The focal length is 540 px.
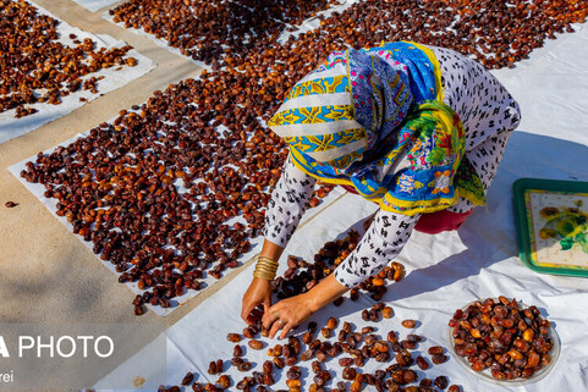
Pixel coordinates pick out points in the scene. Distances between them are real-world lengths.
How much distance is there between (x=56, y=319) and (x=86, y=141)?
52.9 inches

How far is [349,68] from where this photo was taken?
172 cm

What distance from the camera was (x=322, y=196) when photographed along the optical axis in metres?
3.15

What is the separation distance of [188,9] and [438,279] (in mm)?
3418

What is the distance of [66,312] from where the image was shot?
2.64 meters

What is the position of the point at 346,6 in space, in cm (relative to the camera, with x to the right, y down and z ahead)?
(47, -170, 486)

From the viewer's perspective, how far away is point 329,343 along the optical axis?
2.41 meters

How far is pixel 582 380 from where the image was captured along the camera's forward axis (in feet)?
7.44

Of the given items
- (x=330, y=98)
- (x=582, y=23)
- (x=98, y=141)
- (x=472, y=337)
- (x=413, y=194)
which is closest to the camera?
(x=330, y=98)

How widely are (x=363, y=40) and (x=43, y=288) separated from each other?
118 inches

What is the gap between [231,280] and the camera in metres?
2.73

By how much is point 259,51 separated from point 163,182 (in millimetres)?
1610

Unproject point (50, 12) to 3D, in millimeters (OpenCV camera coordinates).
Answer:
(-2188, -1649, 4831)

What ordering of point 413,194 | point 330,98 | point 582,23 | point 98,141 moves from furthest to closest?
point 582,23
point 98,141
point 413,194
point 330,98

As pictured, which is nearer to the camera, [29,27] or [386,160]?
[386,160]

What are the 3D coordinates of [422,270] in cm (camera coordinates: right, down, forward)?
(66, 38, 276)

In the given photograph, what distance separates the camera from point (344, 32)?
4.46 m

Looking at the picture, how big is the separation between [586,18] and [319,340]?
12.3 feet

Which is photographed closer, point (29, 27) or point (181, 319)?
point (181, 319)

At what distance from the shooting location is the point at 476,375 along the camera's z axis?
2305 mm

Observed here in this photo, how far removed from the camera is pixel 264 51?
14.2ft

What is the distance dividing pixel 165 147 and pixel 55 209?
779mm

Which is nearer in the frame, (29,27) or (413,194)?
(413,194)
